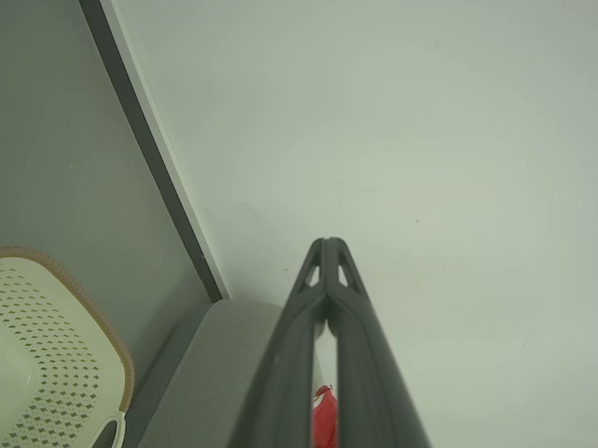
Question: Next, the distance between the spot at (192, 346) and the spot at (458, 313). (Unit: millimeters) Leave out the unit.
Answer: 653

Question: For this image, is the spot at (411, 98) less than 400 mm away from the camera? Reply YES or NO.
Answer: NO

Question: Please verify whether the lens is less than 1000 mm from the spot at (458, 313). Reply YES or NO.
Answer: YES

